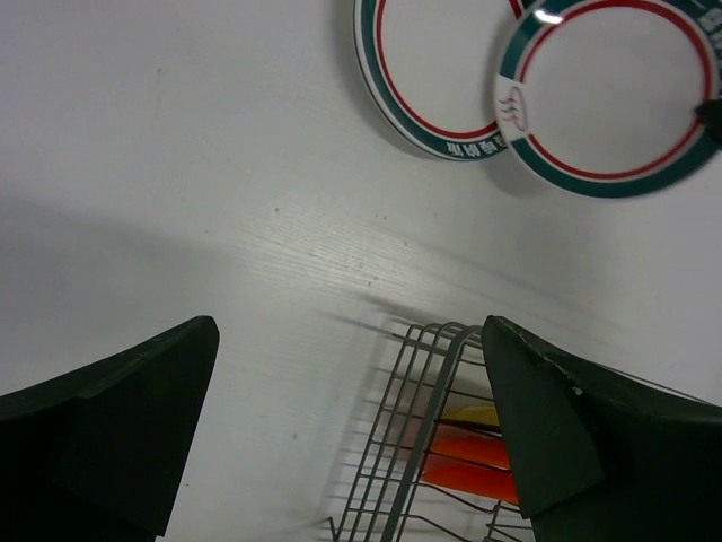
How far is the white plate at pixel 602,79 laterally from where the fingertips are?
right by 9.0 inches
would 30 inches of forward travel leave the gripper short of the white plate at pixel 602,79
no
